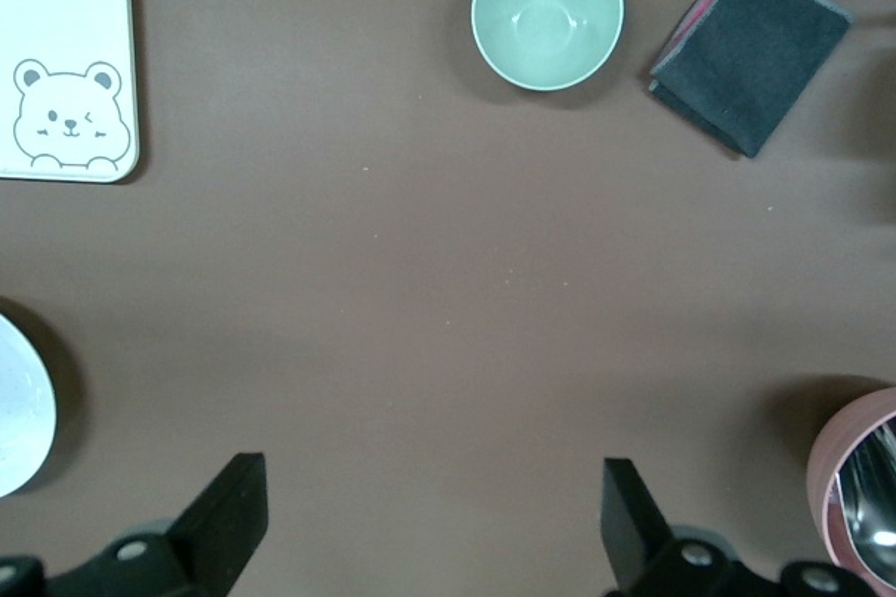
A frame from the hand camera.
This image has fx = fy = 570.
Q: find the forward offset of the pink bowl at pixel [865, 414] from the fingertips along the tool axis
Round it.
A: 0.29 meters
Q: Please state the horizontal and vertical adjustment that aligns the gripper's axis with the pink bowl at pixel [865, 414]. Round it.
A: right 0.33 meters, down 0.10 meters
